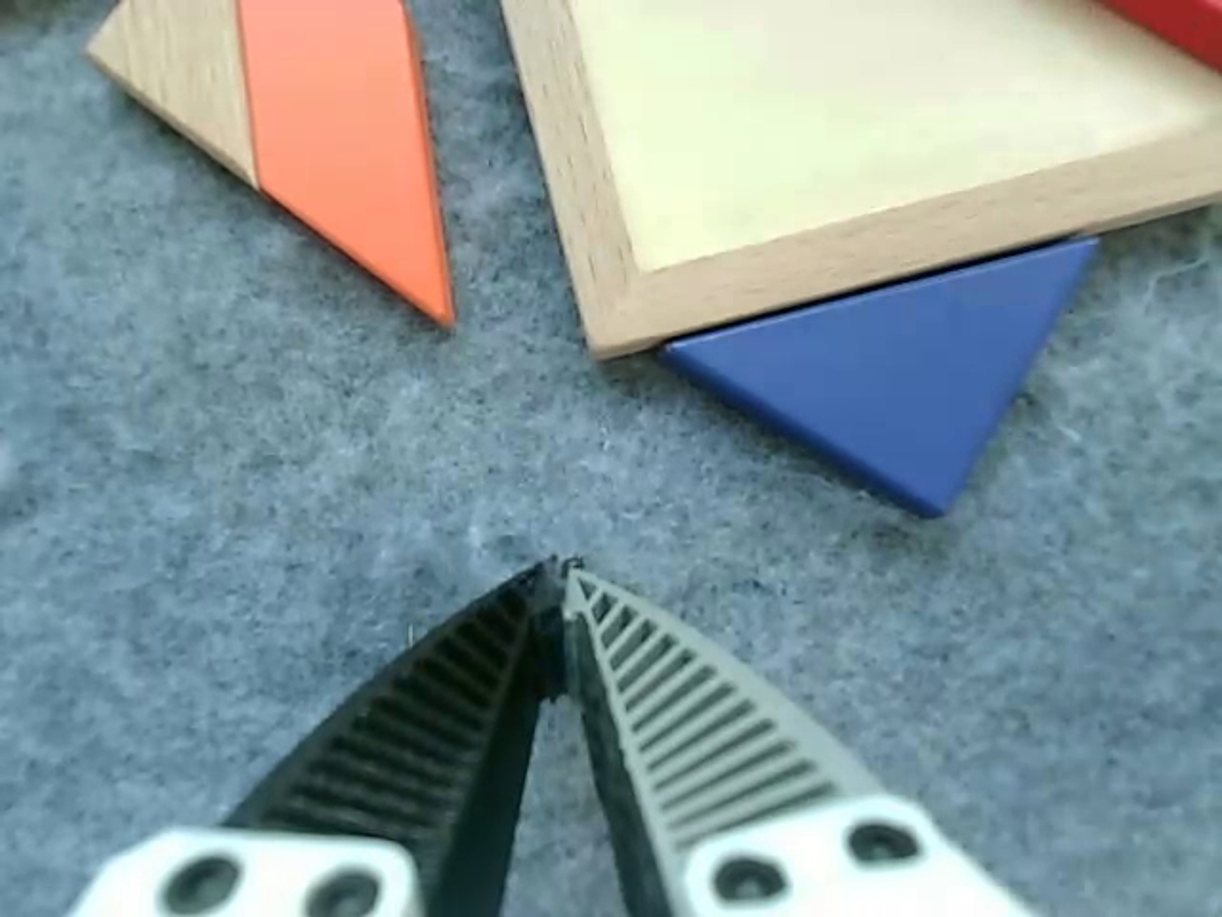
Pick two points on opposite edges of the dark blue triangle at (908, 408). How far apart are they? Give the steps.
Physical size ~ 3.3 cm
Edge pixels: (878, 288), (935, 514)
Size in pixels = sqrt((935 - 878)**2 + (514 - 288)**2) = 233 px
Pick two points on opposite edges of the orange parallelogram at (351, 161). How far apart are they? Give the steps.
Physical size ~ 2.6 cm
Edge pixels: (259, 173), (431, 151)
Size in pixels = sqrt((431 - 259)**2 + (173 - 151)**2) = 173 px
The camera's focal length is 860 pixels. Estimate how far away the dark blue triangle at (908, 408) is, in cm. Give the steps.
Distance from the camera = focal length * physical size / size in pixels = 860 * 3.3 / 233 = 12.2 cm
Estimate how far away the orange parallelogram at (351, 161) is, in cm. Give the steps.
Distance from the camera = focal length * physical size / size in pixels = 860 * 2.6 / 173 = 12.9 cm
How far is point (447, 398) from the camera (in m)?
0.134
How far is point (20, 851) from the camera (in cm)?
13.3
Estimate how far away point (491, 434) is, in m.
0.134
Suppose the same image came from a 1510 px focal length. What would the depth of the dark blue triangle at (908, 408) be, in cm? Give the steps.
Distance from the camera = focal length * physical size / size in pixels = 1510 * 3.3 / 233 = 21.4 cm
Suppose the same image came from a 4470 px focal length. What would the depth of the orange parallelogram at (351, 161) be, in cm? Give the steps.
Distance from the camera = focal length * physical size / size in pixels = 4470 * 2.6 / 173 = 67.2 cm
